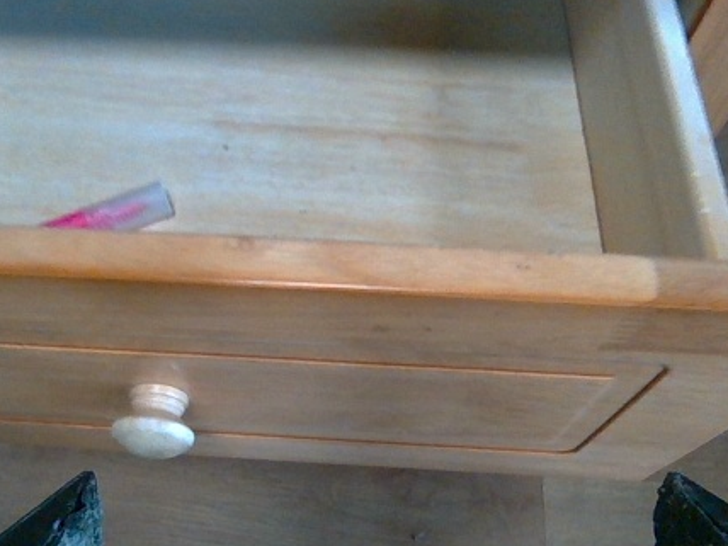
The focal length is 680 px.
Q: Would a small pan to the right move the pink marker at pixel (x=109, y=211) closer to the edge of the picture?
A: Yes.
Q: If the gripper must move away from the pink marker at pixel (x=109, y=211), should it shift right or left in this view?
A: Right.
